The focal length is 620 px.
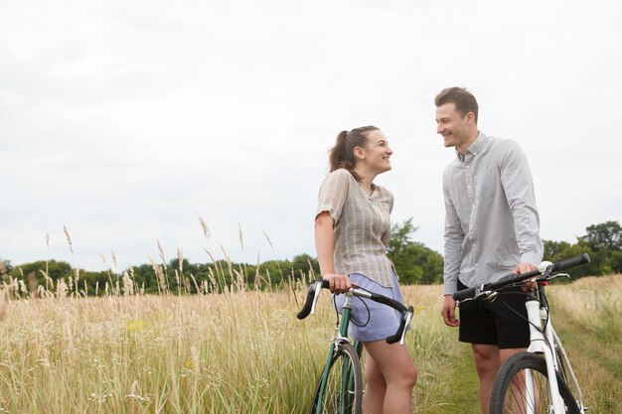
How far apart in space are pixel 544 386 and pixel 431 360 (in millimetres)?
4300

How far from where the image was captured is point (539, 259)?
10.3 ft

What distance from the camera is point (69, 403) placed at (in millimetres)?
3256

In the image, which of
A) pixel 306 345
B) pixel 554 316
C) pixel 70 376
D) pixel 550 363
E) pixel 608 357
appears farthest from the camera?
pixel 554 316

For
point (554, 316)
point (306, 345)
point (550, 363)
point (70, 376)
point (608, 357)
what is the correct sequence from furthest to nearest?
1. point (554, 316)
2. point (608, 357)
3. point (306, 345)
4. point (70, 376)
5. point (550, 363)

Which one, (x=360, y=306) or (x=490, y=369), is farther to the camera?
(x=490, y=369)

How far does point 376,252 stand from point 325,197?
1.30ft

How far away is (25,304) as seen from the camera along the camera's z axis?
18.6 feet

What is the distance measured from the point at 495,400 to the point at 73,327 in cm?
307

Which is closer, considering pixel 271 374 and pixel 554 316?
pixel 271 374

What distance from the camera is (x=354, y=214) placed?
10.4ft

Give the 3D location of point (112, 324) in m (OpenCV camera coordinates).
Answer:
(-1.44, 0.85, 4.54)

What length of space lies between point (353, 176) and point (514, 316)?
1164 millimetres

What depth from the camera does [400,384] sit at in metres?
3.05

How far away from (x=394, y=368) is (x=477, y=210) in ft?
3.62

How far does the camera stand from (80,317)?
5340 mm

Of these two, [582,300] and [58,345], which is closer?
[58,345]

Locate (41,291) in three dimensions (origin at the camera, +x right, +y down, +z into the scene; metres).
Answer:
(-2.29, 0.72, 5.29)

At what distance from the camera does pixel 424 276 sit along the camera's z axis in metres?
61.0

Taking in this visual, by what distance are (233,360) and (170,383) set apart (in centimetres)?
48

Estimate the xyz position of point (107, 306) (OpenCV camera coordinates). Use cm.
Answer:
(-168, 82, 516)

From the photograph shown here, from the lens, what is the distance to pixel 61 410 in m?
3.21

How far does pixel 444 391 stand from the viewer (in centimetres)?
588
